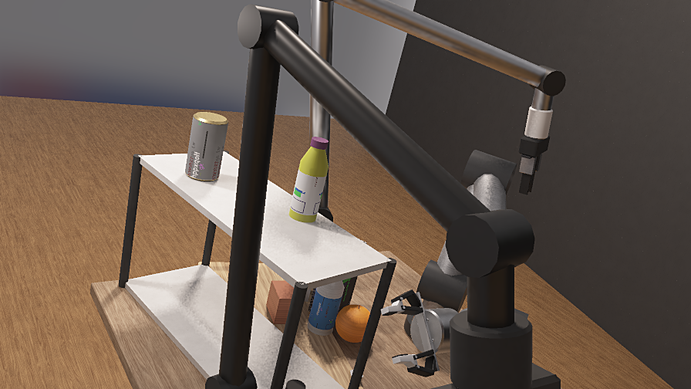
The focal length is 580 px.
Not the pixel distance, the real one: how far is the bottle located at x=325, y=308 from the can located at x=206, y=146, in m? Format: JSON
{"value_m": 0.4}
What's the additional depth of the spot at pixel x=90, y=319 compared with the can located at x=206, y=146, in m? Format: JSON
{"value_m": 1.3}
Depth estimate for the box located at x=279, y=301, please. Use m. Format: JSON
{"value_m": 1.2}
Hey, which is nearer the camera, the spot at pixel x=46, y=317 or the bottle located at x=325, y=308? Format: JSON
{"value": "bottle located at x=325, y=308"}
